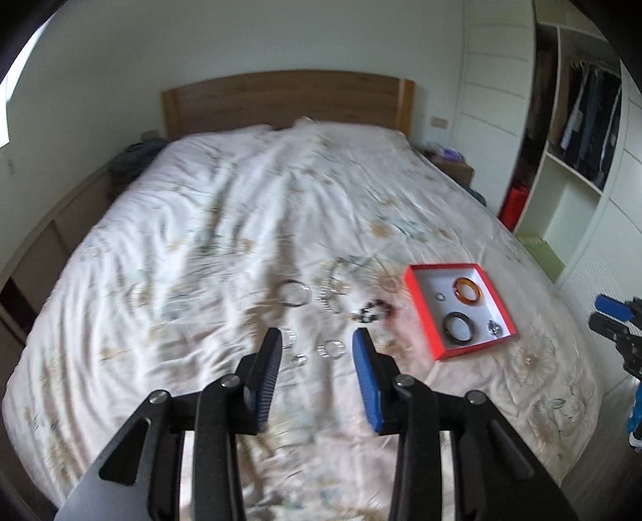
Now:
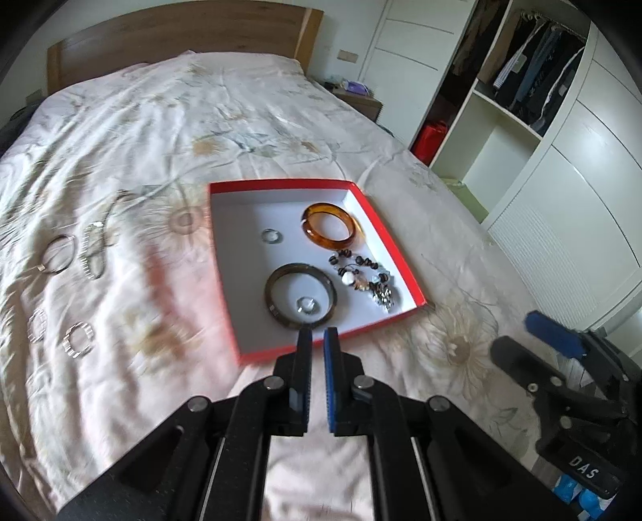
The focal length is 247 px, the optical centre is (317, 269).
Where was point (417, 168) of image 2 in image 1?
[510, 245]
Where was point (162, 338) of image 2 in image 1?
[394, 347]
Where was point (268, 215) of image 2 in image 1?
[435, 284]
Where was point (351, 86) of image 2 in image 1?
[446, 153]
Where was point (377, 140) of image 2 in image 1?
[483, 223]
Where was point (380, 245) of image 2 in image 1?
[492, 302]
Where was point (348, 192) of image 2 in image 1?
[474, 270]
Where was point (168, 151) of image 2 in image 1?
[354, 230]
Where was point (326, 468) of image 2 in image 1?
hidden
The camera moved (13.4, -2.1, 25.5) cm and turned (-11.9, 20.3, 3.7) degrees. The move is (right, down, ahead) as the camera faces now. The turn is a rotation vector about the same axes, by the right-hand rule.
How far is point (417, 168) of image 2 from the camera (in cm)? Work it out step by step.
Same point in image 1: (510, 245)
Lens distortion: too large to triangulate
Depth ≈ 50.6 cm
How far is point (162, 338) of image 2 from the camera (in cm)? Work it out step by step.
Same point in image 1: (394, 347)
Lens distortion: too large to triangulate
Depth ≈ 19.1 cm
